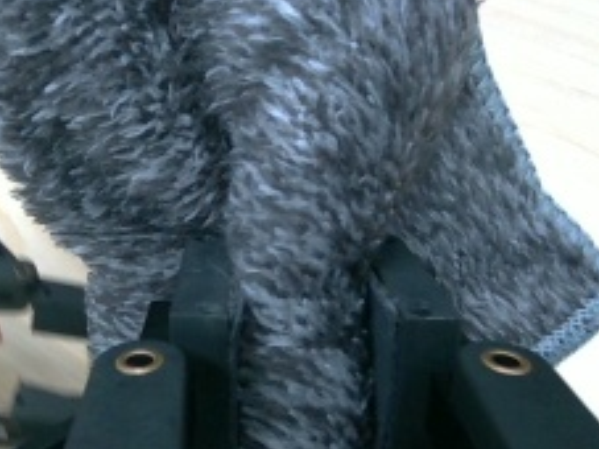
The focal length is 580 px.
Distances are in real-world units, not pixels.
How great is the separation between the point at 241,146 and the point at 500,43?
0.31m

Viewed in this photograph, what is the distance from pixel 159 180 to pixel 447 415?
0.176ft

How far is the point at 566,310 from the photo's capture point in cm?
12.4

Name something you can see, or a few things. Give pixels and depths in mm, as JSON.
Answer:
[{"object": "grey fur", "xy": [252, 85], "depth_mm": 82}]

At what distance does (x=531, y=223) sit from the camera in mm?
119

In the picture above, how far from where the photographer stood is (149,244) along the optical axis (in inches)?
3.65

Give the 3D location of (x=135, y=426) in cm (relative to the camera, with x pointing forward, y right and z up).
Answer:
(5.7, -1.7, -2.1)

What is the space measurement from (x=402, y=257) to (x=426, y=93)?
2.5cm

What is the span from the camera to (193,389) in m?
0.07

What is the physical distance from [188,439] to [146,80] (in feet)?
0.17

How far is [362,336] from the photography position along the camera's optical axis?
8.6cm

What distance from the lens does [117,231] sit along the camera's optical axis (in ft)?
0.30

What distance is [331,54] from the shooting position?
0.08 meters

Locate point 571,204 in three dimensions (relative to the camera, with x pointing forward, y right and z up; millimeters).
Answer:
(290, 130, 9)

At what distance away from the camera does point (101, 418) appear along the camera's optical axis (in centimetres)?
5.8
